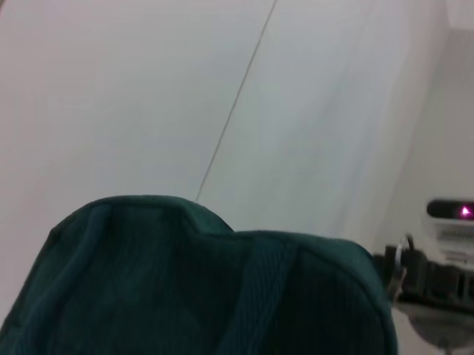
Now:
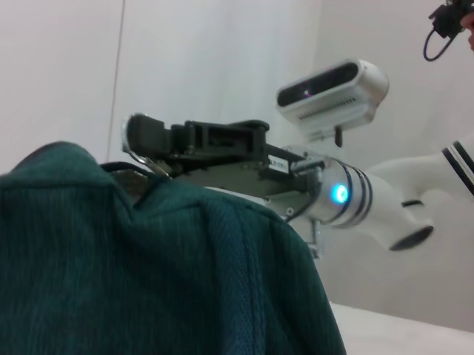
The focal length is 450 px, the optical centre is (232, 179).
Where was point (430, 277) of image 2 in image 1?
out of view
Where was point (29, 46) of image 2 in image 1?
[159, 96]
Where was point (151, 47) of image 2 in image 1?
[256, 117]
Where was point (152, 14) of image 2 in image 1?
[265, 89]
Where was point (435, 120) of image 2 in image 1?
out of view
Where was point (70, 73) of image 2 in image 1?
[184, 125]
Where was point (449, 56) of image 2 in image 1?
out of view
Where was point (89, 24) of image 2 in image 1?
[211, 88]
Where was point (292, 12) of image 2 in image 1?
[390, 112]
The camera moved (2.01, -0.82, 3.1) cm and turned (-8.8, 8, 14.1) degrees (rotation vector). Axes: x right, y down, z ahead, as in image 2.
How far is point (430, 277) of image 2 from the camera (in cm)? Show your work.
In image 1: out of view, so can't triangulate
Estimated depth ≈ 134.5 cm
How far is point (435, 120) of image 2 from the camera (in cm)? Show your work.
In image 1: out of view, so can't triangulate
Estimated depth ≈ 134.5 cm
